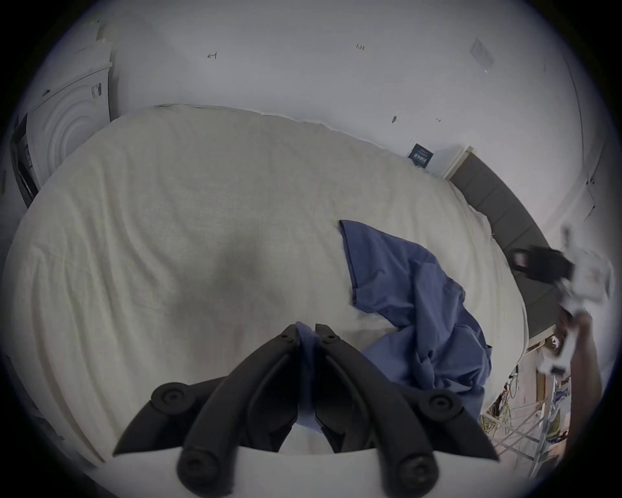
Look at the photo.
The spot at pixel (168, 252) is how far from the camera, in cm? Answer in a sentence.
I'd estimate 19.2 centimetres.
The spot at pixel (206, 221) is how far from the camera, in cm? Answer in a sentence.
I'd estimate 23.8 centimetres.
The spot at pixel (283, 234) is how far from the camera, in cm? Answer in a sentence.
I'd estimate 27.0 centimetres.
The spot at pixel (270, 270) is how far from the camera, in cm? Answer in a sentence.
I'd estimate 23.1 centimetres.
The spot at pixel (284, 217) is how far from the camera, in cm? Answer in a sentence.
I'd estimate 29.1 centimetres.
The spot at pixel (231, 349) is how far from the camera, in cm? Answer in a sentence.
I'd estimate 16.3 centimetres.
